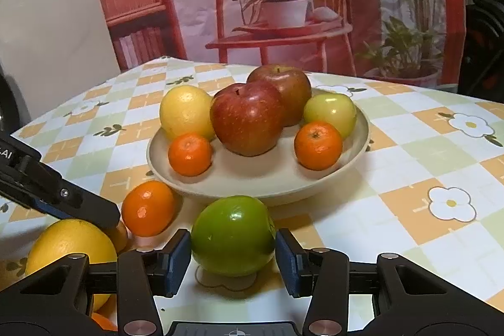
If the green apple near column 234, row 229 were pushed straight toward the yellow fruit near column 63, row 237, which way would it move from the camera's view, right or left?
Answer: Left.
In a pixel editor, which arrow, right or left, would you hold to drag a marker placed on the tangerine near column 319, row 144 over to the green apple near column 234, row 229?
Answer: Left.
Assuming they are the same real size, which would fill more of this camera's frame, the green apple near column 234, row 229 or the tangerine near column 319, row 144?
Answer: The green apple.
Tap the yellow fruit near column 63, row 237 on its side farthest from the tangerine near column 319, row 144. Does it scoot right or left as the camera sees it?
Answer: Right.
